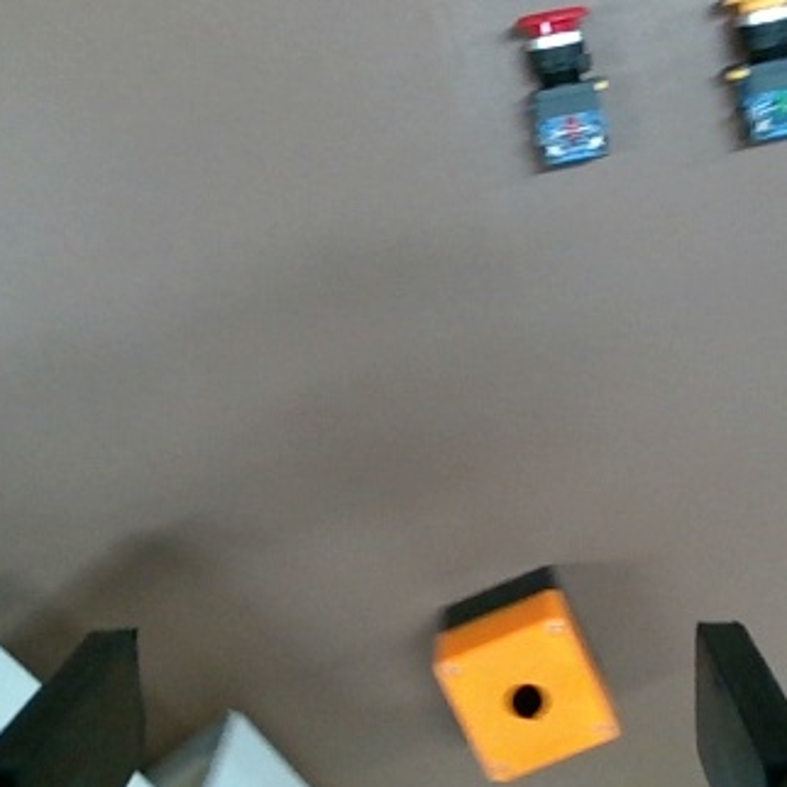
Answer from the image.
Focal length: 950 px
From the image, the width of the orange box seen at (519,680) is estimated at 7.8 cm.
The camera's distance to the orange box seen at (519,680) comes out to 49.6 cm.
